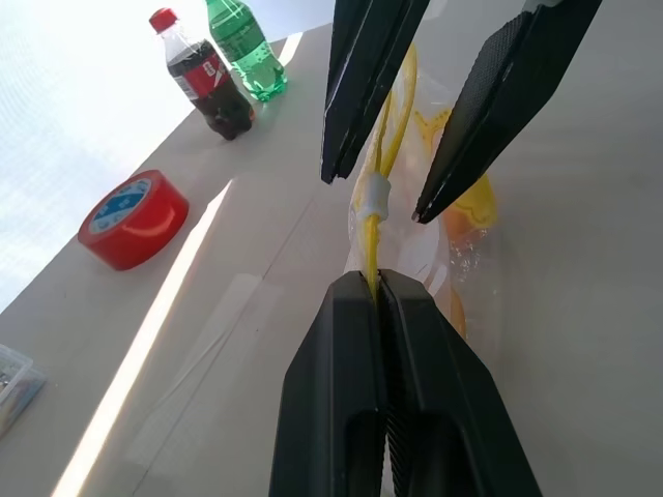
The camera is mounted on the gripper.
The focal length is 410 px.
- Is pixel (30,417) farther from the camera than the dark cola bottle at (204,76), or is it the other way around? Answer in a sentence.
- The dark cola bottle at (204,76), it's more distant.
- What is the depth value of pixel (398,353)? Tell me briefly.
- Approximately 2.6 inches.
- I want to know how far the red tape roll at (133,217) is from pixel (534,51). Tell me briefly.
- Estimated: 16.5 inches.
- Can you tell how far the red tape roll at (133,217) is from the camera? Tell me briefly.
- About 16.5 inches from the camera.
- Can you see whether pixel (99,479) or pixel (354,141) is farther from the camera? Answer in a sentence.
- Pixel (99,479) is the more distant one.
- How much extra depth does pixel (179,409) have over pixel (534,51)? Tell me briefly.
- Something like 7.3 inches.
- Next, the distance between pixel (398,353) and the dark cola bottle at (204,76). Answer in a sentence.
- My estimate is 19.2 inches.
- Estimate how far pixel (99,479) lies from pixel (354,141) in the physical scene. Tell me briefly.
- ~11.4 inches
